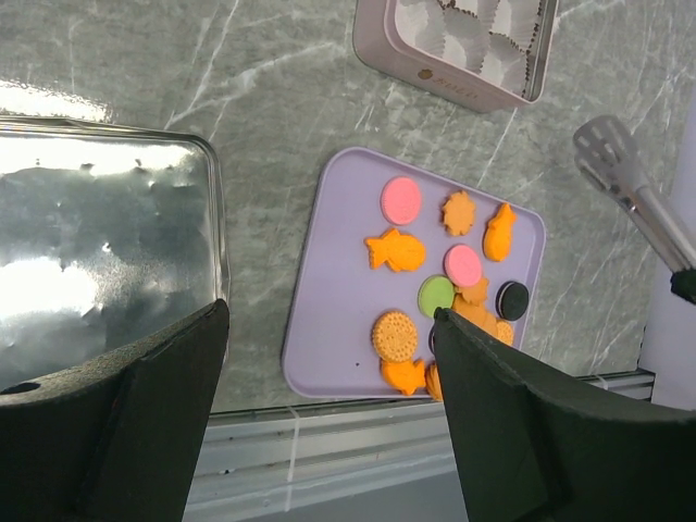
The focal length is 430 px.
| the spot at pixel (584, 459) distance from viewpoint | 5.7 cm |
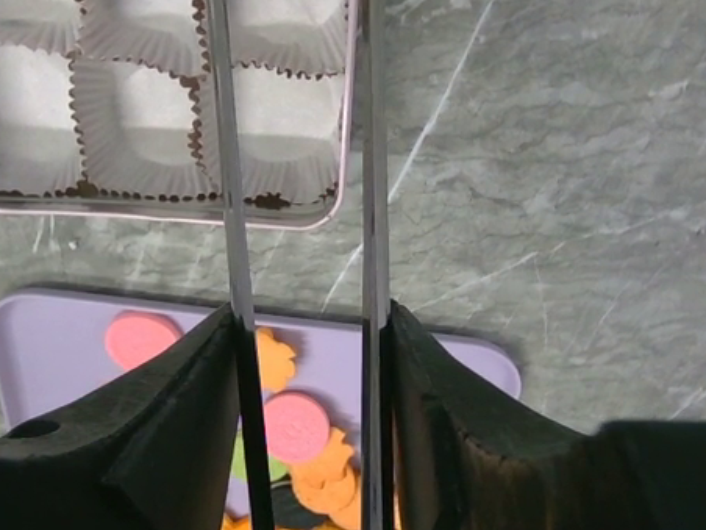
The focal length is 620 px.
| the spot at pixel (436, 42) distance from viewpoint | 26.7 cm |
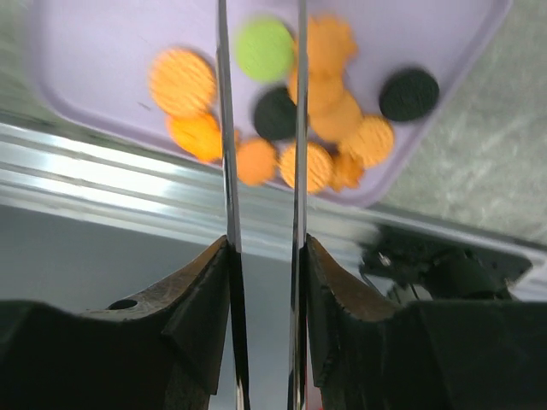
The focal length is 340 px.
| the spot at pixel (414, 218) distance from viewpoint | 35.6 cm |
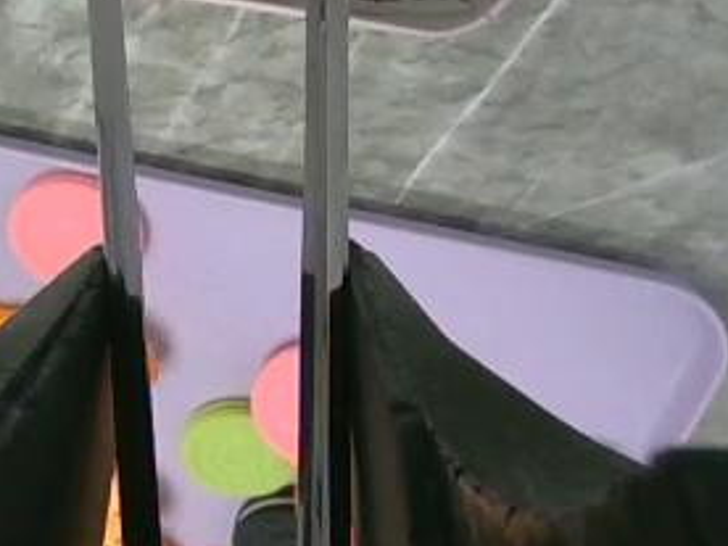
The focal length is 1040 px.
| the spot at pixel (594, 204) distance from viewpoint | 33.6 cm |
